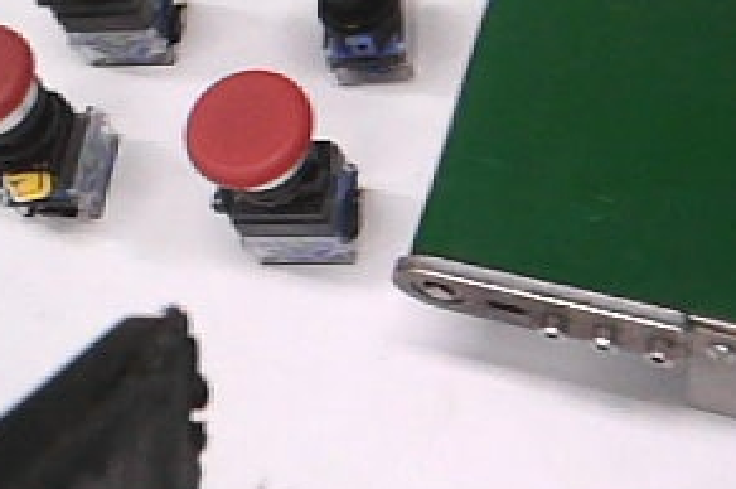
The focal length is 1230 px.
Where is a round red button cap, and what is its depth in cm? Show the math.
Position in the image: (250, 122)
Endpoints: (187, 129), (311, 129)
Apparent span = 311 − 187 = 124 px
Actual span ≈ 3.6 cm
Depth = focal length × actual span ÷ apparent span = 1230 × 3.6 ÷ 124 = 35.7 cm
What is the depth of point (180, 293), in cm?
41.5
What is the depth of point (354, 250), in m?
0.406
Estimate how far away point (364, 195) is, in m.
0.424
